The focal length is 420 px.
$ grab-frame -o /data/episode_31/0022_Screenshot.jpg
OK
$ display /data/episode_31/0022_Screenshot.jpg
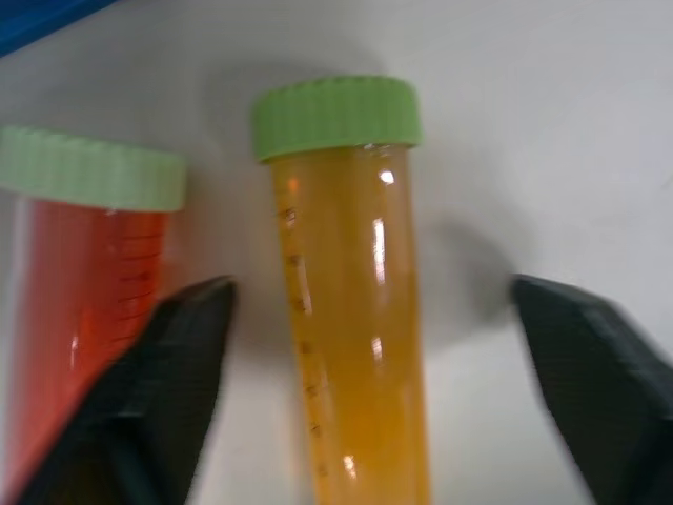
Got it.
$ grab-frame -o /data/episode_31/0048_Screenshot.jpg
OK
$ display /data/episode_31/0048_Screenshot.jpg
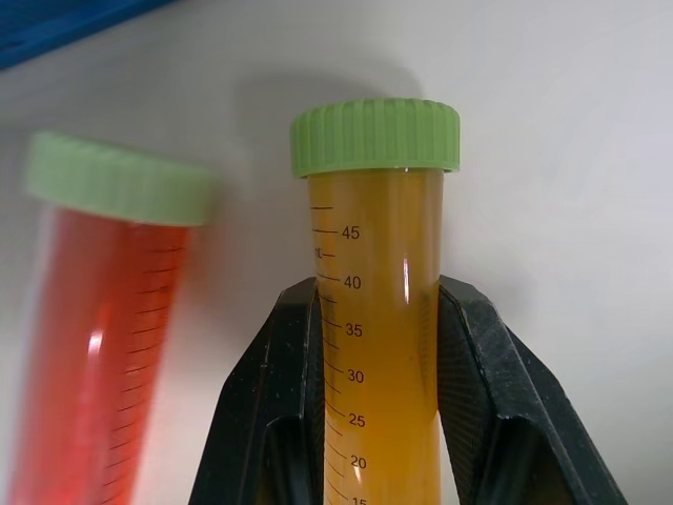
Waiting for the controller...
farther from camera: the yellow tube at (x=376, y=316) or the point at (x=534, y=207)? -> the point at (x=534, y=207)
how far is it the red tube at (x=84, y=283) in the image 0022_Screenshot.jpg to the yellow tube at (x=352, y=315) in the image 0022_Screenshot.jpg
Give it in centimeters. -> approx. 6.0 cm
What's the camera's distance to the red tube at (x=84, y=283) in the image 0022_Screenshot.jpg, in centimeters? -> approx. 9.2 cm
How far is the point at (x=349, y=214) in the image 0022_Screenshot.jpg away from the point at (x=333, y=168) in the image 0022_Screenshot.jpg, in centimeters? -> approx. 1.0 cm
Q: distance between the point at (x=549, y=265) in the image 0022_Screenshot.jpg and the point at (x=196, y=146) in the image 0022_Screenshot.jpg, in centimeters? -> approx. 9.1 cm
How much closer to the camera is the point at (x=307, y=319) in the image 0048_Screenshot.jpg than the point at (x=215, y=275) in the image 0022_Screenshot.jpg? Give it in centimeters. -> 2.9 cm
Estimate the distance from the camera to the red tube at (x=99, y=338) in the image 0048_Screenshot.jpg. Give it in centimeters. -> approx. 9.3 cm
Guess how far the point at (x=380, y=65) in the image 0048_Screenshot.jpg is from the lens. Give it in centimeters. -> approx. 9.6 cm
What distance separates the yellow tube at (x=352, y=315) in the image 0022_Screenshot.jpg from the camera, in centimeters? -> approx. 8.8 cm
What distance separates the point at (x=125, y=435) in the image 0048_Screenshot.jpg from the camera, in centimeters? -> approx. 10.4 cm
